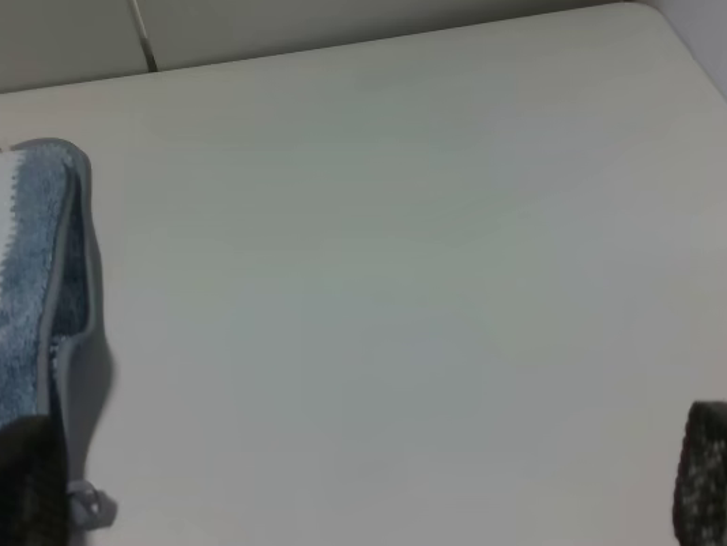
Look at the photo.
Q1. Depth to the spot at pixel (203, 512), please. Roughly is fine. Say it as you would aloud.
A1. sixteen inches

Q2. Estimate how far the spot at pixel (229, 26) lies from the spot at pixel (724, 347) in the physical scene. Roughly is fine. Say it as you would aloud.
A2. seventeen inches

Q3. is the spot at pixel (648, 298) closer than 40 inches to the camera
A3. yes

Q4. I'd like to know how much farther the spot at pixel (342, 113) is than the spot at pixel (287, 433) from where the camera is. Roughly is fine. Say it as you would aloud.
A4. seven inches

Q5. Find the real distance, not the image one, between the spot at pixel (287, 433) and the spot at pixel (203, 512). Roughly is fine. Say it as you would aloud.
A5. two inches

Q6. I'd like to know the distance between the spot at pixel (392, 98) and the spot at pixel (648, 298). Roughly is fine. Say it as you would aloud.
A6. nine inches

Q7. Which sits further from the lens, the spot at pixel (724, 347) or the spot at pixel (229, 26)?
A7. the spot at pixel (229, 26)

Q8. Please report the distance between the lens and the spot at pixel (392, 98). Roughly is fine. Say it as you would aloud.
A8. twenty-four inches

